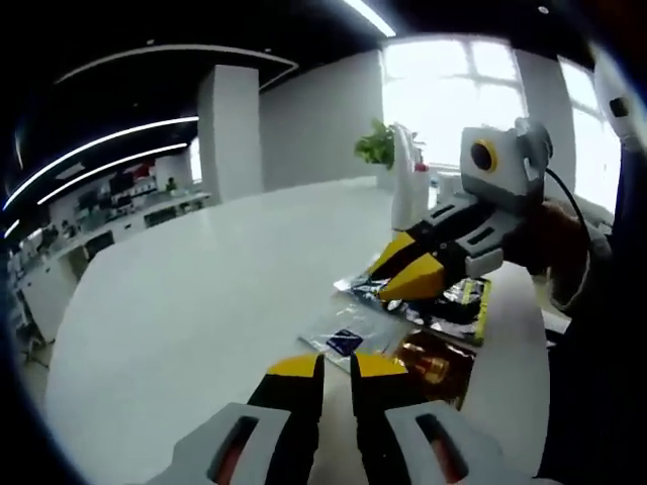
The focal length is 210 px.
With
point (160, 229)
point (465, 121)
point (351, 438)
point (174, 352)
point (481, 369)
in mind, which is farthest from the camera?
point (465, 121)

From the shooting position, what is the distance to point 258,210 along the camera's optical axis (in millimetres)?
656

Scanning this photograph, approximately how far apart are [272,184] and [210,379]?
13.168ft

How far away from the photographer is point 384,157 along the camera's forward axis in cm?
92.5

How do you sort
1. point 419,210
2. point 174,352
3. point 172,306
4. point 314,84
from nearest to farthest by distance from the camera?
point 174,352
point 172,306
point 419,210
point 314,84

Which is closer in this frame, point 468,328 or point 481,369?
point 481,369

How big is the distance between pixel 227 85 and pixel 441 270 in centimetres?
331.7

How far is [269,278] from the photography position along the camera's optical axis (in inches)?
10.19

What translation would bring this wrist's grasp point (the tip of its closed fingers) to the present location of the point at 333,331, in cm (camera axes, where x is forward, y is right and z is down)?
(4.8, 0.2, 1.4)

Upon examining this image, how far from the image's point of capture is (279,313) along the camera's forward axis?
0.196 m

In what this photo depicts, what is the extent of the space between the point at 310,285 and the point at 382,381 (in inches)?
6.68

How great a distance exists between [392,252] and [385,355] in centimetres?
8.0

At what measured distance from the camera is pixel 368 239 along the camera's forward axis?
36.4 cm

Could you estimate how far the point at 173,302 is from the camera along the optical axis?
20.6cm

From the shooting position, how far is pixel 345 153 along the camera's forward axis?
104.07 inches

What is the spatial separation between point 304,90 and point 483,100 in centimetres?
252.8

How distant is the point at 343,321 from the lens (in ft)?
0.602

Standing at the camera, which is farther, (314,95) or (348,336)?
(314,95)

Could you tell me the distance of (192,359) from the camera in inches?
5.31

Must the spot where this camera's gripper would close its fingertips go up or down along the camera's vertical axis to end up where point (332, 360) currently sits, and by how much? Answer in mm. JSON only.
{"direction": "down", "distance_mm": 27}

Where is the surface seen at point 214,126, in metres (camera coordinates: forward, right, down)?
(2.088, -1.527, -1.648)

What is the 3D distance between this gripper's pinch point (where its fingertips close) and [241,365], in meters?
0.077

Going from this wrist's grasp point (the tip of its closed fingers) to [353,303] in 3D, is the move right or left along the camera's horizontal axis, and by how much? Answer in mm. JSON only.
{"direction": "right", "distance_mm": 22}

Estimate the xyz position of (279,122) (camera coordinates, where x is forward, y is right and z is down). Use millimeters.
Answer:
(3114, -931, -2277)

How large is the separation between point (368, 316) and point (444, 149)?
2.424 meters

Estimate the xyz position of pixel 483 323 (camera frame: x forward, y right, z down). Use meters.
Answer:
(0.155, 0.138, 0.063)

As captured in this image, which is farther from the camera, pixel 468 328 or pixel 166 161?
pixel 166 161
